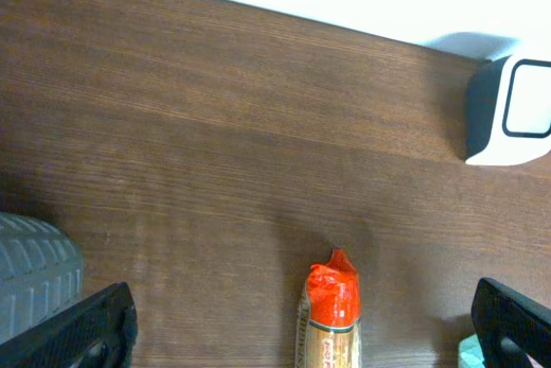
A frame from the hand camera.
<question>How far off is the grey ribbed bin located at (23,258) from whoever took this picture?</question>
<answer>9.1 inches</answer>
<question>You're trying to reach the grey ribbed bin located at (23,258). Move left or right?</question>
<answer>left</answer>
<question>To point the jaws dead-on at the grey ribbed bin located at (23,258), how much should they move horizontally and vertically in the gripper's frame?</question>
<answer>7.6 inches left; 3.1 inches down</answer>
